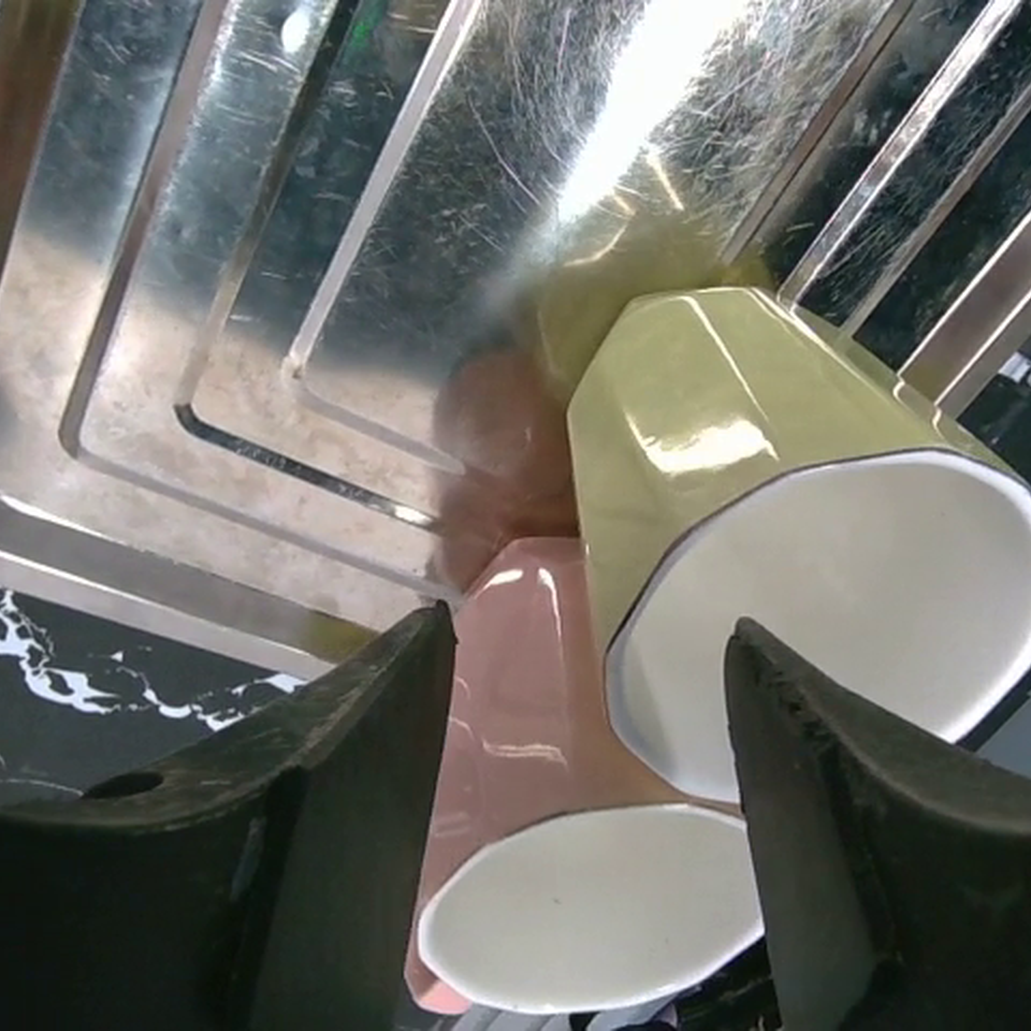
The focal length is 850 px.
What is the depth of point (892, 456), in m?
0.127
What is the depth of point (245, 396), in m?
0.224
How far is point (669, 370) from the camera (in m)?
0.174
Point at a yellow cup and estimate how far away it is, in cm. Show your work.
Location: (765, 477)
Endpoints: (590, 566), (1027, 488)
Size in pixels = sqrt((1027 - 590)**2 + (566 - 488)**2) = 444 px
Physical size ~ 7.2 cm
Depth = focal length * physical size / size in pixels = 850 * 7.2 / 444 = 13.8 cm
